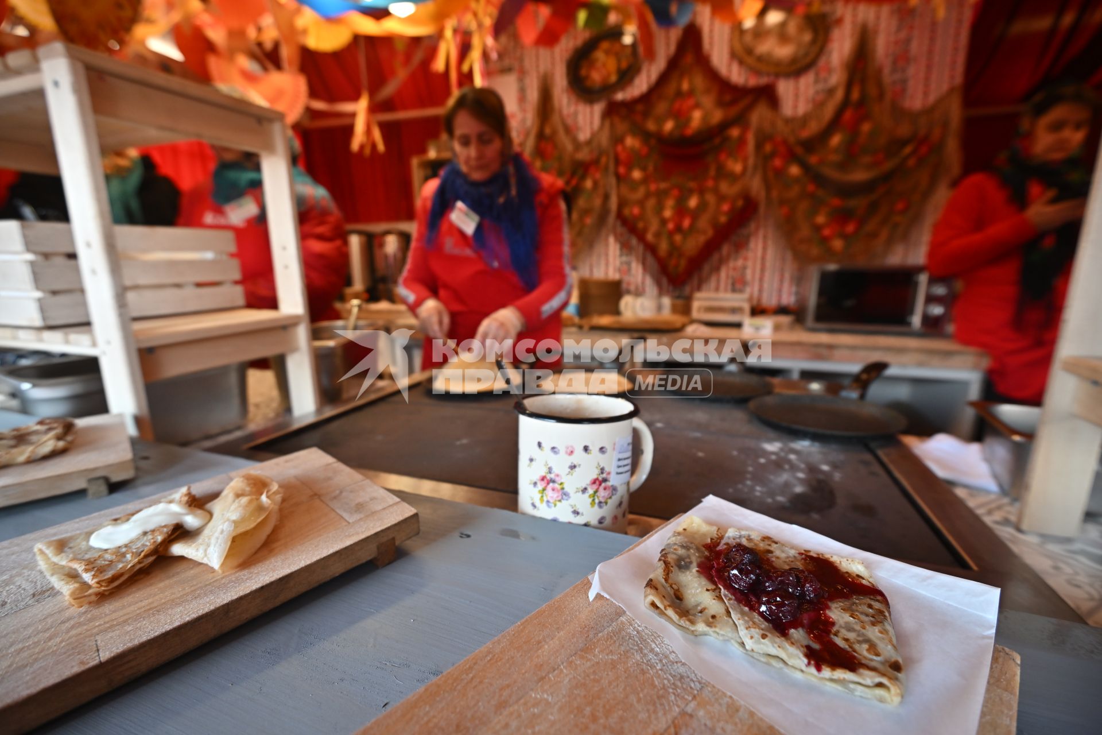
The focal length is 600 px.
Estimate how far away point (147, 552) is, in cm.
40.7
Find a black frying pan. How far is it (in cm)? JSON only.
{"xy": [832, 411], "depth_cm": 81.4}
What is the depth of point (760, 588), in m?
0.378
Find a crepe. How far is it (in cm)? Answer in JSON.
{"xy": [773, 639], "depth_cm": 34.7}
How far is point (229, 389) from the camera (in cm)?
83.6
